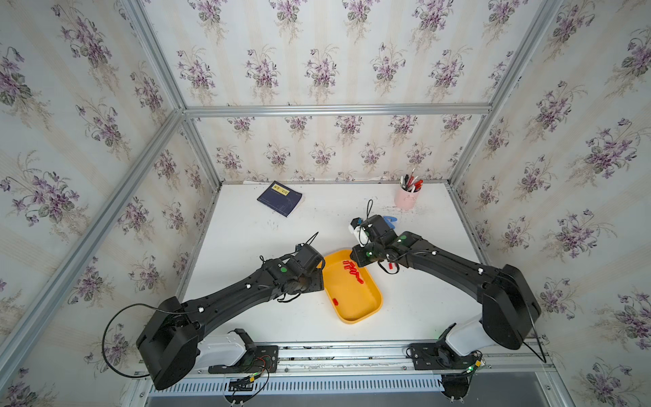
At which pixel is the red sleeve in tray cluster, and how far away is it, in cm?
(348, 265), 94.4 cm
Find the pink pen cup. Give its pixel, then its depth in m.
(404, 200), 1.076 m
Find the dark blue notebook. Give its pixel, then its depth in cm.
(285, 200), 114.1 cm
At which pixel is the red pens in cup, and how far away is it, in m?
(410, 182), 1.086 m
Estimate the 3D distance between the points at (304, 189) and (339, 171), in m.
0.19
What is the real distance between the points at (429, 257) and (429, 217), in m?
0.61
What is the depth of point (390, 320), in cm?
83.6
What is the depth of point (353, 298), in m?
0.86
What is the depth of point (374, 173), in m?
1.24
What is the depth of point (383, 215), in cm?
109.9
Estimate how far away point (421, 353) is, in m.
0.75
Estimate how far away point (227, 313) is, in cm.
47.0
